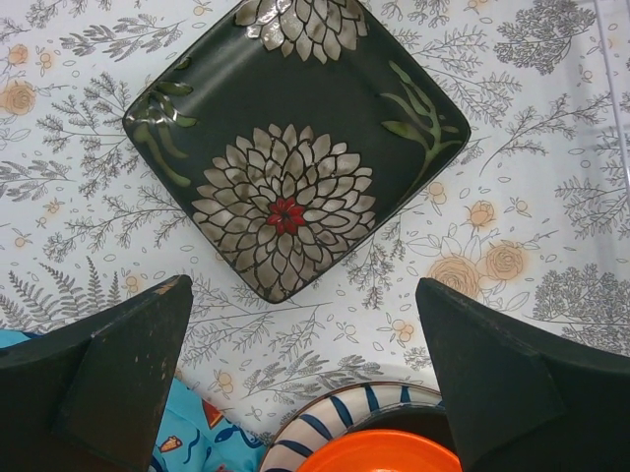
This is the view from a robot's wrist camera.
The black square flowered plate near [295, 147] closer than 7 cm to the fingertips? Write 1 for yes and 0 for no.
0
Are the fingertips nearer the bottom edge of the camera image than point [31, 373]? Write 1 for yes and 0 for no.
0
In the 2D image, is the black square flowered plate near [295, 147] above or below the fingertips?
above
